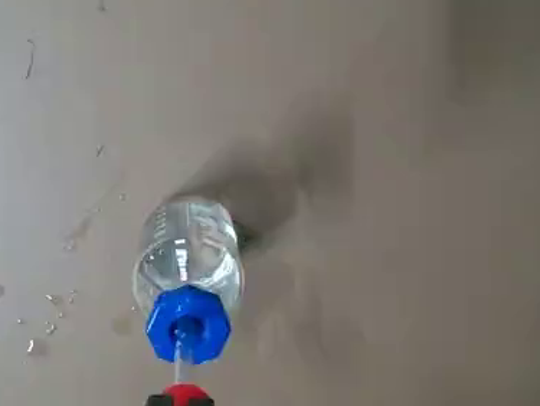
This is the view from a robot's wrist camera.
Can you measure the red dropper at pixel 179,403 to the dropper bottle at pixel 186,274? Roughly is fine.
Close to 0.12m.
Check: the red dropper at pixel 179,403 nearer than 0.2m to camera?
Yes.
Measured from the camera, is the spot at pixel 457,310 farther than the dropper bottle at pixel 186,274?
Yes.
Tell me how far into the scene the spot at pixel 121,403 sits, measured from the camera. Roughly is fine.
Looks like 0.36m.
If I'm looking through this camera, how far away is the spot at pixel 424,317? Roughly is fine.
The spot at pixel 424,317 sits about 0.38m away.
Let me check the distance from the spot at pixel 121,403 to the spot at pixel 437,17. Roughly is fine.
It comes to 0.31m.
The spot at pixel 91,118 or the spot at pixel 422,300: which one is nearer the camera?
Going with the spot at pixel 91,118.
what depth is the spot at pixel 437,17 at
Roughly is fine.
The depth is 0.31m.
